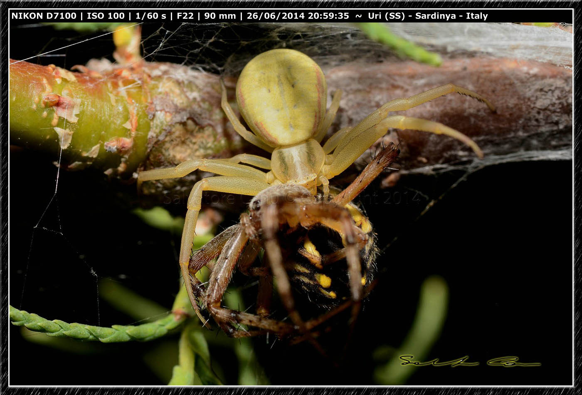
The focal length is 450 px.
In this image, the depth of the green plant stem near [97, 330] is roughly 0.03 m.
